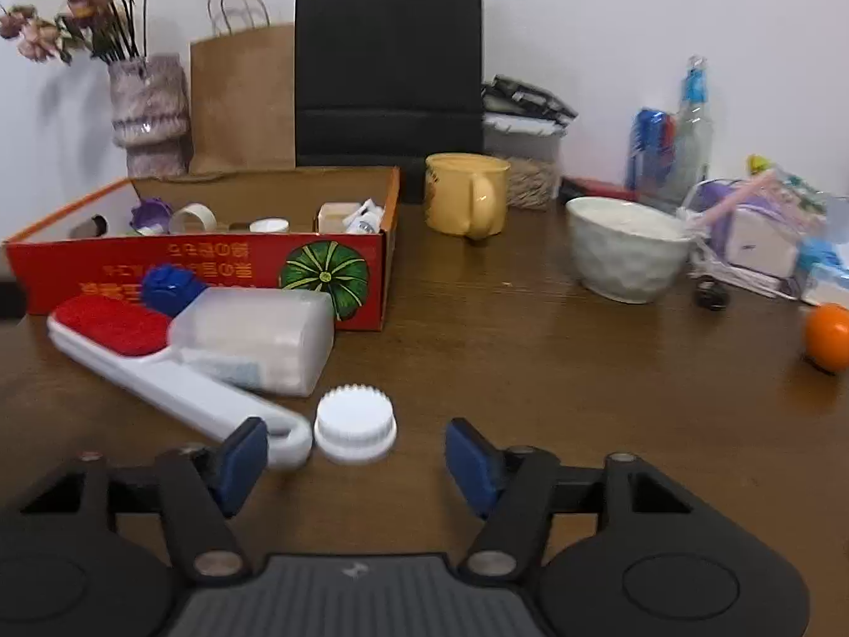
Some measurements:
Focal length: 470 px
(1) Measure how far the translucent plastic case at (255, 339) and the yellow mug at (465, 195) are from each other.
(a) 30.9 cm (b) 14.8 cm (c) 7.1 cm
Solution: (a) 30.9 cm
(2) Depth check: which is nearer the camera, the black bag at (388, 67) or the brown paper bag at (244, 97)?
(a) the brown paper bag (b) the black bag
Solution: (b) the black bag
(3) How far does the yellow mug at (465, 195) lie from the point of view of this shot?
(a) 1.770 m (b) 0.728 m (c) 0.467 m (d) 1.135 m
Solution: (c) 0.467 m
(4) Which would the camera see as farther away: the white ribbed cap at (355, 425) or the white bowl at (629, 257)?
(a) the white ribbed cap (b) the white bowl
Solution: (b) the white bowl
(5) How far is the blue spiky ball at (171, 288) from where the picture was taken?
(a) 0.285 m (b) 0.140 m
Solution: (a) 0.285 m
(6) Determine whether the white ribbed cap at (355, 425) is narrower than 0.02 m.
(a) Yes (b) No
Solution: (b) No
